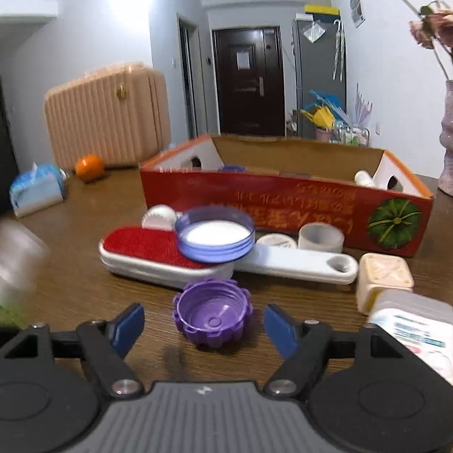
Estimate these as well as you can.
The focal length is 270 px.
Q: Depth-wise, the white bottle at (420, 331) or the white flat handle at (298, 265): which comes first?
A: The white bottle.
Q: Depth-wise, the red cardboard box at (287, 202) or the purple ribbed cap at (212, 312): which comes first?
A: The purple ribbed cap.
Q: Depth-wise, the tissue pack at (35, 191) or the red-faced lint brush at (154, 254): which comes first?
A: The red-faced lint brush.
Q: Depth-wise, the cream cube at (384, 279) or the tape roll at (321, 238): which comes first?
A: The cream cube.
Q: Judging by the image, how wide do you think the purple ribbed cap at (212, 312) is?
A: 5.3 cm.
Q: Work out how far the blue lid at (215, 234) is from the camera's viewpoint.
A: 22.1 cm.
